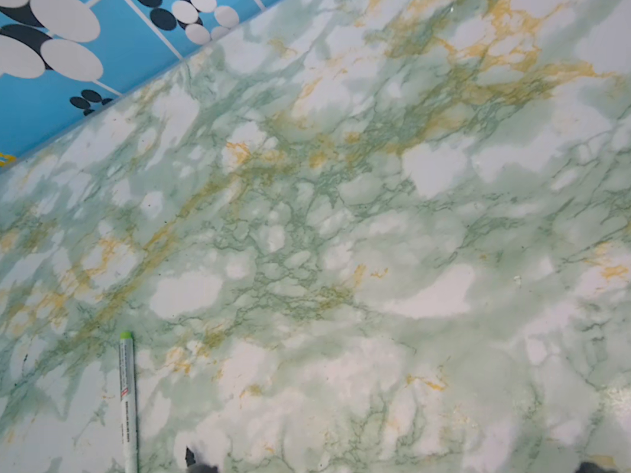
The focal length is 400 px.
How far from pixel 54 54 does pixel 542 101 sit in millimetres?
518

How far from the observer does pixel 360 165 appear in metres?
0.307

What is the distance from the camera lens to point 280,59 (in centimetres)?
38.8

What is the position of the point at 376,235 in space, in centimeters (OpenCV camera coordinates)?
(4.6, 0.0, 28.3)

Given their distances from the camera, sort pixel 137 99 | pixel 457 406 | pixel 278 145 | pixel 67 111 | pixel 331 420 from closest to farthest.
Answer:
pixel 457 406
pixel 331 420
pixel 278 145
pixel 137 99
pixel 67 111

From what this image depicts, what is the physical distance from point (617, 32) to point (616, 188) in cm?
9.9

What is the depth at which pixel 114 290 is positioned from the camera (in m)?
0.432

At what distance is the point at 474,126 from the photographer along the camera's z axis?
262mm

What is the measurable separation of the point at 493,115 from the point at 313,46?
18.3cm

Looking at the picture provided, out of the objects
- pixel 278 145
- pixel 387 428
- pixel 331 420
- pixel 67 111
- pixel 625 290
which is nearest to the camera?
pixel 625 290

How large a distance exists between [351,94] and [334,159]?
0.054m

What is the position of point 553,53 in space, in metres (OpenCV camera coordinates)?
(0.158, -0.115, 0.245)

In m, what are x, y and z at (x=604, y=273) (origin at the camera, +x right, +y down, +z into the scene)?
(0.162, 0.019, 0.195)

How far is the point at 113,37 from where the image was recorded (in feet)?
1.624

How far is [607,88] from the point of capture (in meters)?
0.220

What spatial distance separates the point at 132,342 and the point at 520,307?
0.339 m

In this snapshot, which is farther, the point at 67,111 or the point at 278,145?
the point at 67,111

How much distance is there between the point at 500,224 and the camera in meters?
0.235

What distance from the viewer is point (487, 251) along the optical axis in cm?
23.4

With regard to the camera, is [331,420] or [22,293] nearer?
[331,420]

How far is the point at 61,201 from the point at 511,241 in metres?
0.509

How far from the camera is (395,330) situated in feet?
0.838

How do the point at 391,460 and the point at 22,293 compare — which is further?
the point at 22,293
